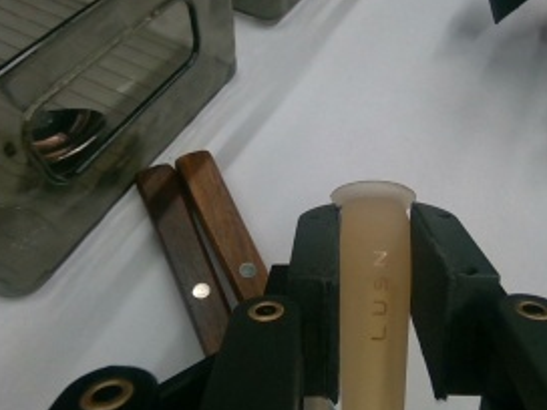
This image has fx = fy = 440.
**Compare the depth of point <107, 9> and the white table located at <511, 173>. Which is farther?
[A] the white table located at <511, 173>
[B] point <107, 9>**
A

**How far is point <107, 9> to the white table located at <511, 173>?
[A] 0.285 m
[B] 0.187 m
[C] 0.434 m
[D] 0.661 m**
B

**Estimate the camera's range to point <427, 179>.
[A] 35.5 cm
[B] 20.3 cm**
B

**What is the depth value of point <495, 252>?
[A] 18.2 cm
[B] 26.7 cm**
A

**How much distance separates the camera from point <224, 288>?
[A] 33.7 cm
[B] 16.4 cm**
B

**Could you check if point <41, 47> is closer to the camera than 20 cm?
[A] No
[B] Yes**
B

